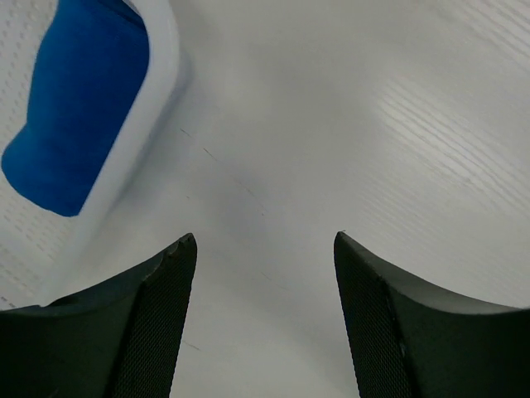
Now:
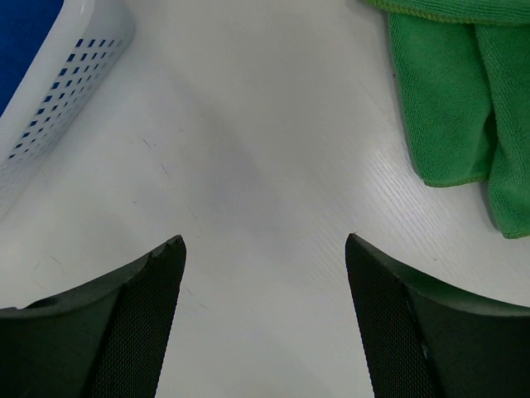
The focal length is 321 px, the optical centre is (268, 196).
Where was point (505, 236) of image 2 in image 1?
out of view
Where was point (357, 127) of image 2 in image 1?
[408, 37]
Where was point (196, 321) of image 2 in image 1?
[284, 309]
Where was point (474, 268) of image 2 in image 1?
out of view
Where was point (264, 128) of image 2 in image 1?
[304, 75]
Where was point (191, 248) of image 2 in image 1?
[260, 231]
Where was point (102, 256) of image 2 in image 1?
hidden
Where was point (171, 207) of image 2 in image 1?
[228, 193]
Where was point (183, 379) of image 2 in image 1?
[286, 376]
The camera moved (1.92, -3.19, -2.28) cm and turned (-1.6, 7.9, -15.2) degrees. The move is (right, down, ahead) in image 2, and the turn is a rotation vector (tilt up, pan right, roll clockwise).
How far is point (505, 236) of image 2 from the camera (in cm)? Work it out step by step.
Match in image 1: out of view, so can't triangulate
Depth by eye ≈ 22.5 cm
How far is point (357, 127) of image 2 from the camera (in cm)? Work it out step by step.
Match in image 1: (408, 37)
Lens distortion: small
Corrected for the turn = (408, 37) rotated by (1.6, -7.9, 15.2) degrees = (395, 70)
Parallax in y = 70 − 127 = -57 px
Pixels from centre = 70 − 196 = -126 px
Depth = (focal length × move down − pixels from centre × move ahead) / parallax = (321 × (-3.19) − (-126) × (-2.28)) / (-57) = (-1023.99 − 287.28) / (-57) = -1311.27 / (-57) = 23.0 cm
